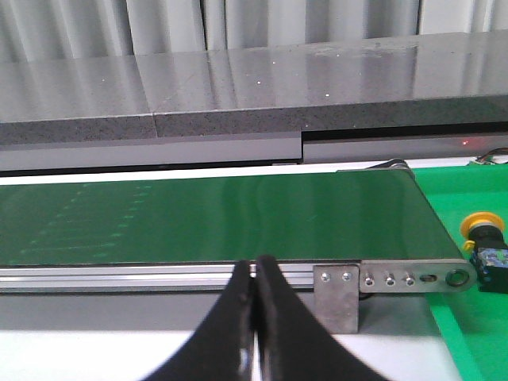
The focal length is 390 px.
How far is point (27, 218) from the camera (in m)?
0.387
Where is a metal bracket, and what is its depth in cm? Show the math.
Pixel: (337, 281)
Edge pixels: (314, 299), (358, 299)
Size in pixels = 358 - 314 = 44 px
Actual size ≈ 3.3 cm
Distance = focal length * actual size / size in pixels = 390 * 3.3 / 44 = 29.2 cm
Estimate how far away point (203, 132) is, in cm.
59.5
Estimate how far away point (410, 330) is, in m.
0.318
